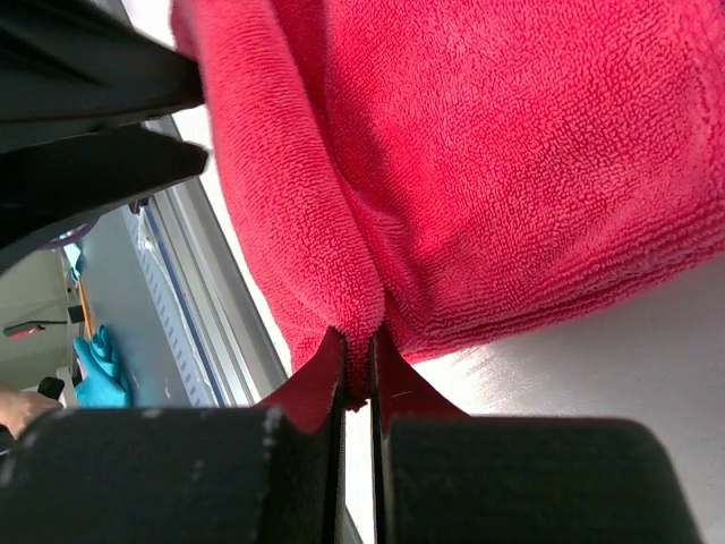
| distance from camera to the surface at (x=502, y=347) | 14.5cm |
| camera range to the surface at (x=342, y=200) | 14.9cm |
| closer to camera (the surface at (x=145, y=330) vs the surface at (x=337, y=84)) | The surface at (x=337, y=84) |
